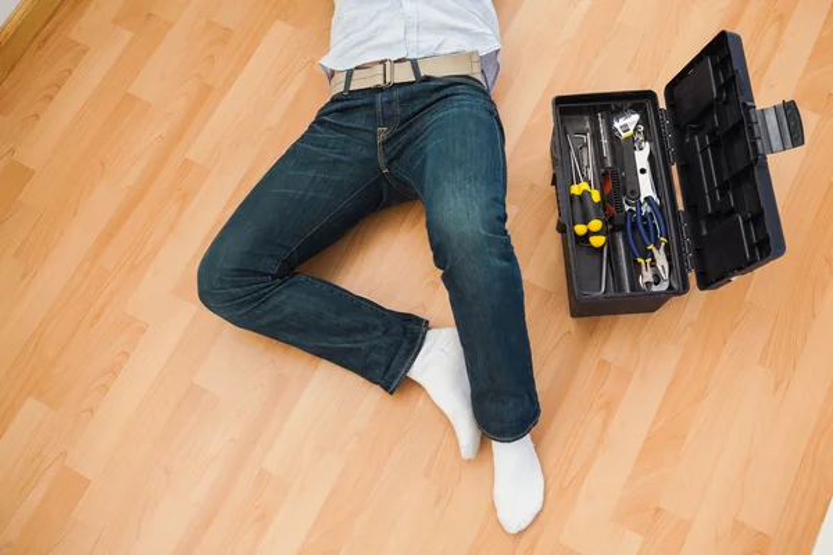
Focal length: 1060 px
how wide the black toolbox is? Edge to edge, the black toolbox spans 0.48 m.
Length of the screwdriver located at (585, 204) (longest side)? The actual length of the screwdriver located at (585, 204) is close to 0.21 m.
How far is the toolbox lid from me, looking through this camera? The distance between the lens and the toolbox lid is 1.80 m.
